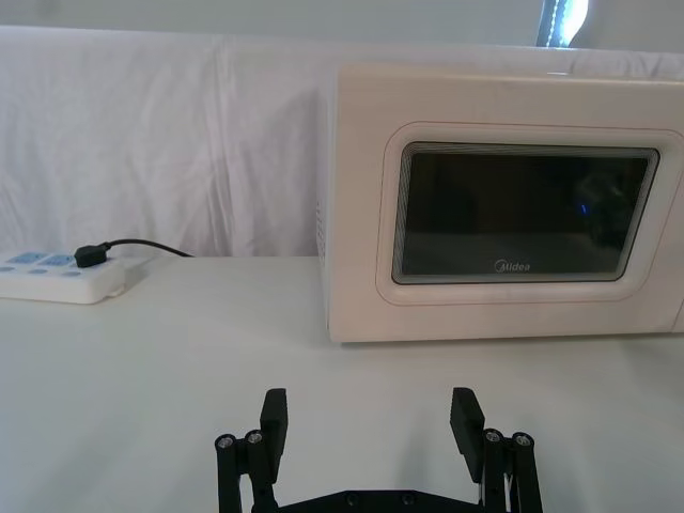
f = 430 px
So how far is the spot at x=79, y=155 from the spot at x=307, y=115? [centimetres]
They're about 33cm apart.
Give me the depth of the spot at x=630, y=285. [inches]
Somewhere near 16in.
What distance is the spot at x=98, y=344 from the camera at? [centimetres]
The camera is 40cm from the spot at x=98, y=344.
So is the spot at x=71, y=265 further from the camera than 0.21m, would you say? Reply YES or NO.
YES
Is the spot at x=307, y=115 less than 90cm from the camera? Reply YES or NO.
YES
